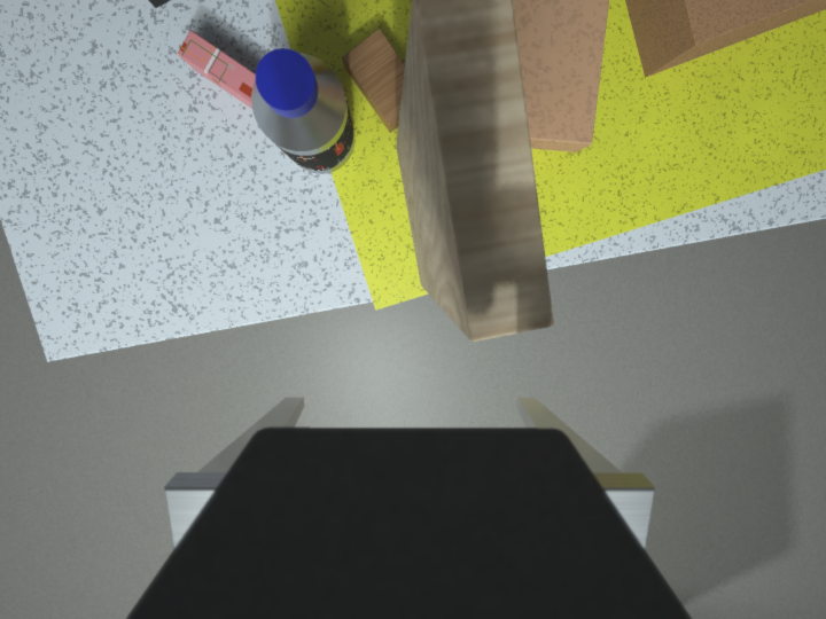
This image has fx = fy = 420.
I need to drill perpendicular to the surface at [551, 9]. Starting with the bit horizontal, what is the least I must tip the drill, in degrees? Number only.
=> 90
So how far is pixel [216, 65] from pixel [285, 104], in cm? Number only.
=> 12
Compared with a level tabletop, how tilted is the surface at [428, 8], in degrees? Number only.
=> 0
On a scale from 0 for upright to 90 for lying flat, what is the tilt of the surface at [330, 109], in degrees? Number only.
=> 33
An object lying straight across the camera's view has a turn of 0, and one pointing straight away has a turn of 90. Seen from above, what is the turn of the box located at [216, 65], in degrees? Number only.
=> 33
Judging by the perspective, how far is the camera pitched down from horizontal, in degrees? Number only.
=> 81
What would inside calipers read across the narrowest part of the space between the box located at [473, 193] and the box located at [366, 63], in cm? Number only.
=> 1
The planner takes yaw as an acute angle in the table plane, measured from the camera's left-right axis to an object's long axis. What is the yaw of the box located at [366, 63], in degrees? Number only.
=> 54
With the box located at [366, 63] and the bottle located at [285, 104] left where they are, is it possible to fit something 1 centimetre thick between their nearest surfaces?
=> Yes
